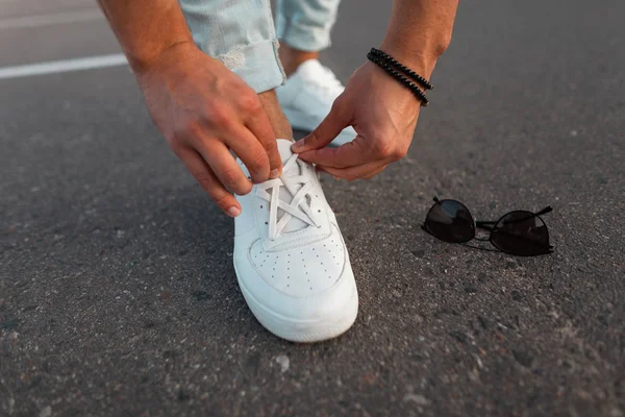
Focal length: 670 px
Question: So how far away from us is the black sunglasses in this picture?
Answer: Its depth is about 27.8 inches.

Question: What's the camera depth reading for the point at (111, 326)?
Answer: It's roughly 25.7 inches from the lens.

Question: please estimate depth for the white sneaker located at (294, 256)
Answer: About 25.6 inches.

Question: Please report the distance between the lens and the black beaded bracelet located at (399, 78).
Answer: It's 25.3 inches away.

Question: camera to the point at (375, 349) longer than camera to the point at (107, 270)?
Answer: no

Question: I want to know how far the sunglasses lens located at (521, 235) is from the camera.
Answer: Roughly 27.5 inches.

